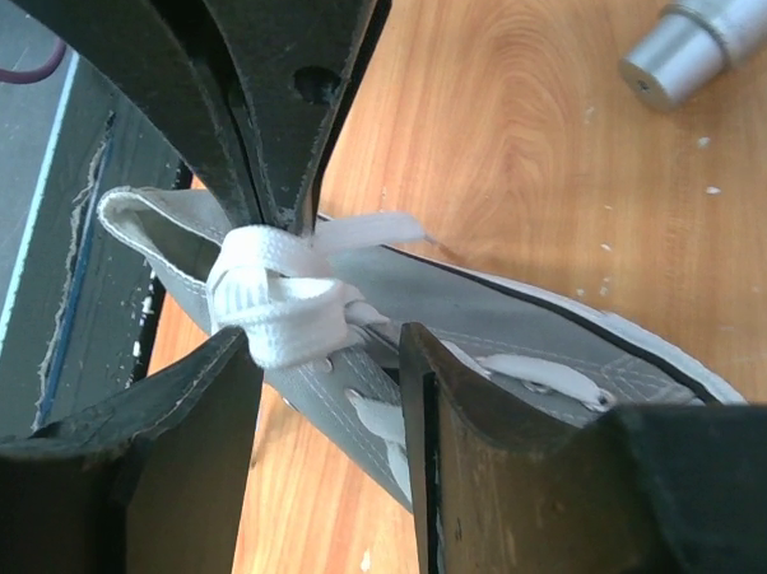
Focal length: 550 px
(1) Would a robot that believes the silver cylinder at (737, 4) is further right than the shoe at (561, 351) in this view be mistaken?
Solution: no
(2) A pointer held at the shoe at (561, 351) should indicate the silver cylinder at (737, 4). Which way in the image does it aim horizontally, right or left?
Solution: right
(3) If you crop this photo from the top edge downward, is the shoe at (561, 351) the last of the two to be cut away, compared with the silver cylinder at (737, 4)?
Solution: yes
